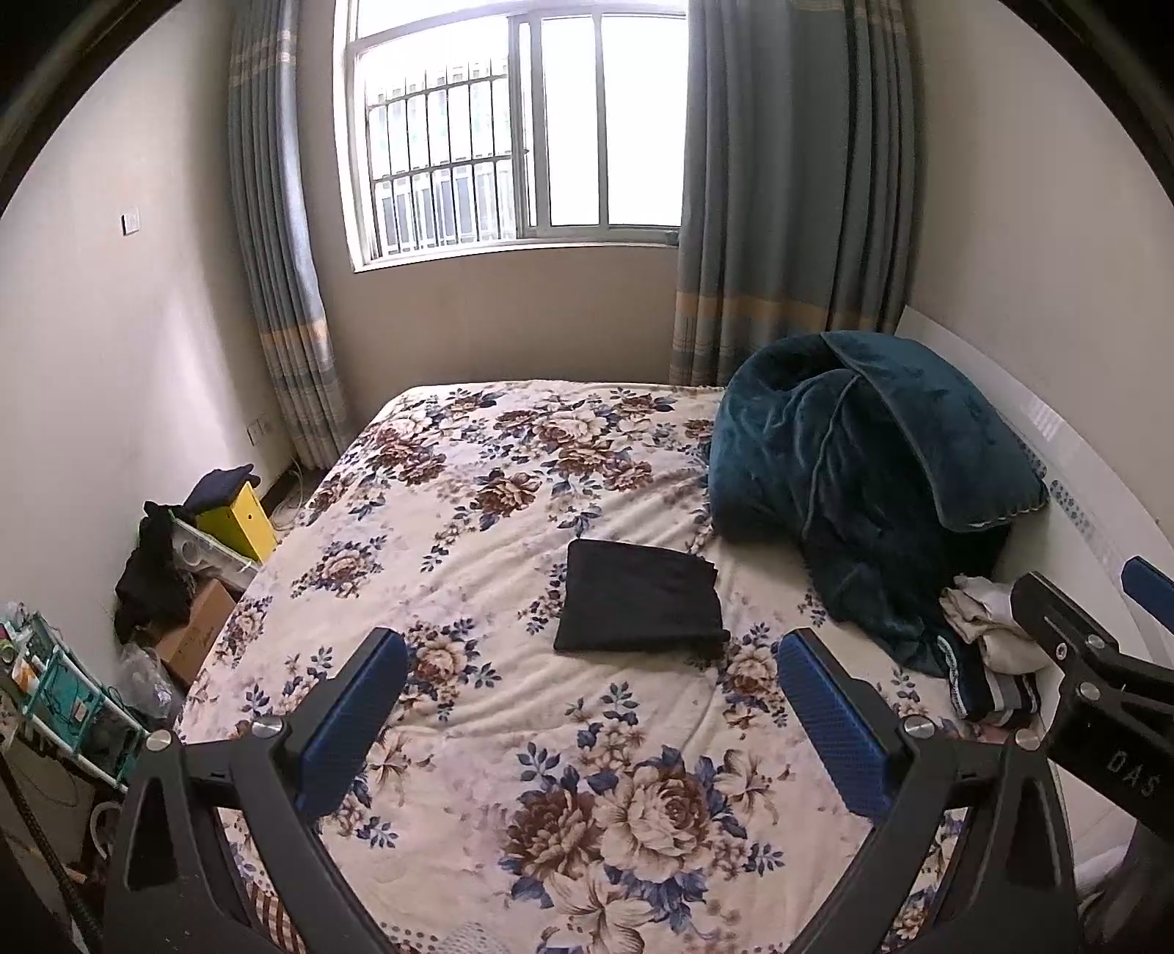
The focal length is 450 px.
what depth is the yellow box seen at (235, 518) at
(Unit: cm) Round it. The yellow box seen at (235, 518) sits about 120 cm away.
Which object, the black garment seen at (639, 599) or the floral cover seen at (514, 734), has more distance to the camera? I'd go with the black garment.
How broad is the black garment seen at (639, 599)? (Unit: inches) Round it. Somewhere near 12 in.
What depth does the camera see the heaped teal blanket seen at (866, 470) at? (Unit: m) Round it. I'd estimate 0.83 m.
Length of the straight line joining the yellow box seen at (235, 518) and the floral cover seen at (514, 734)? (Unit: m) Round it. roughly 1.31 m
